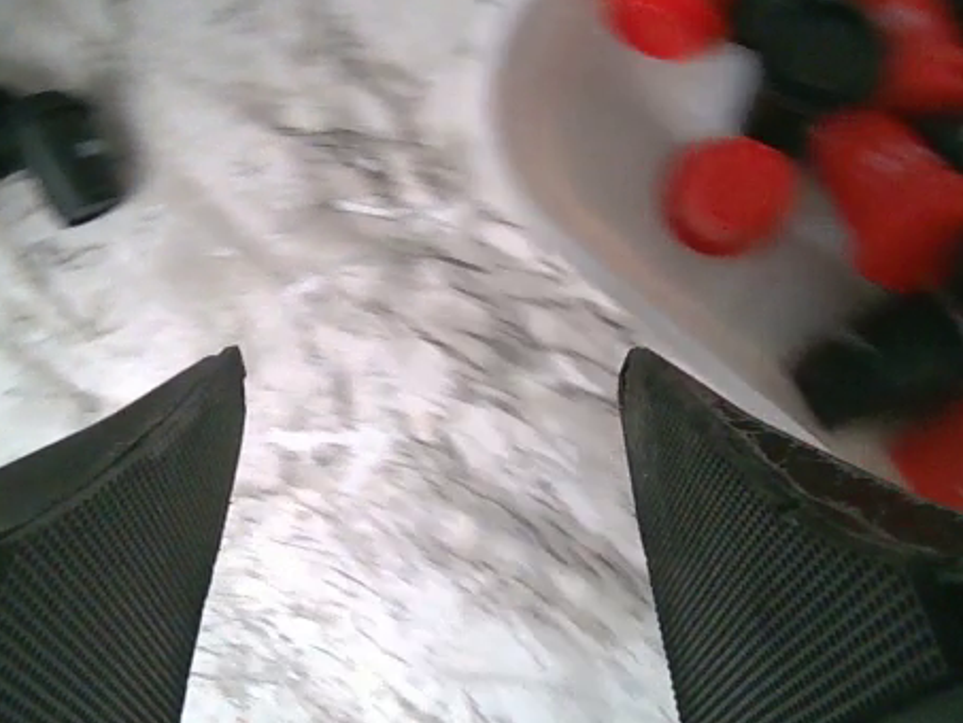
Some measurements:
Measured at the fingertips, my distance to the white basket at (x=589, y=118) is 5.9 in.
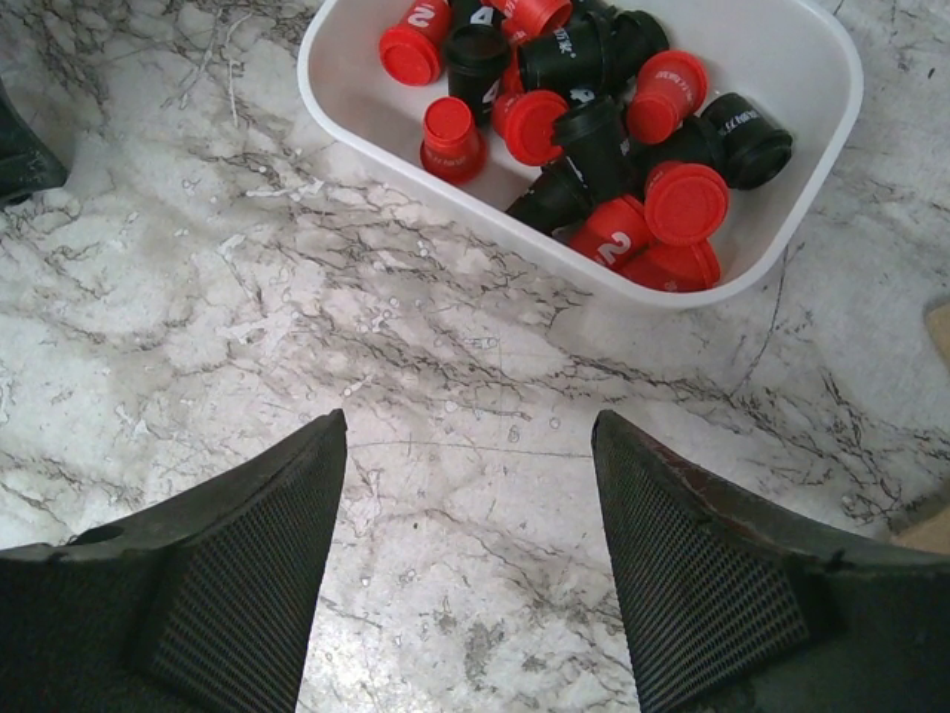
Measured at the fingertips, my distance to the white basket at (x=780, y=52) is 10.3 in.
